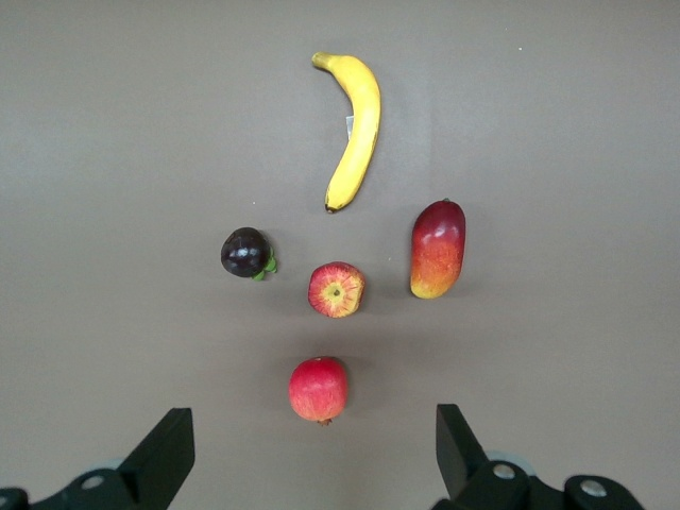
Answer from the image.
Estimate the real-world distance between the spot at pixel (102, 359) and the spot at pixel (313, 97).
A: 47 centimeters
B: 28 centimeters
=> A
I want the one farther from the camera, the spot at pixel (374, 89) or the spot at pixel (102, 359).
A: the spot at pixel (374, 89)
B: the spot at pixel (102, 359)
=> B
Estimate the distance that separates the spot at pixel (43, 302) and the spot at pixel (301, 356).
A: 37 centimeters
B: 74 centimeters
=> A
I want to know how far the spot at pixel (301, 356) is from the camera.
A: 56 centimeters
B: 87 centimeters
=> A
